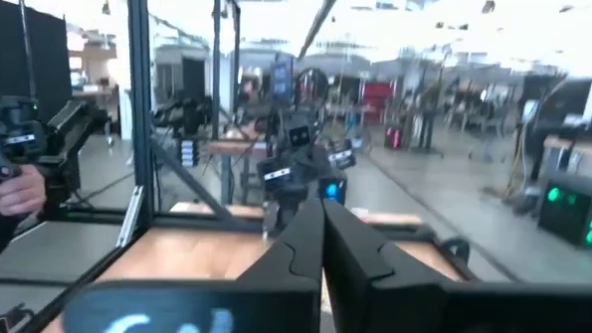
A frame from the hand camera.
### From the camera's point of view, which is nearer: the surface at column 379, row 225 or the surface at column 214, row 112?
the surface at column 379, row 225

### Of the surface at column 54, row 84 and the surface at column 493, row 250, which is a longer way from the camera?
the surface at column 493, row 250

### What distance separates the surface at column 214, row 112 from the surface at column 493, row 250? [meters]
2.37m

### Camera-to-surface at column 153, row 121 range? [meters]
0.75m

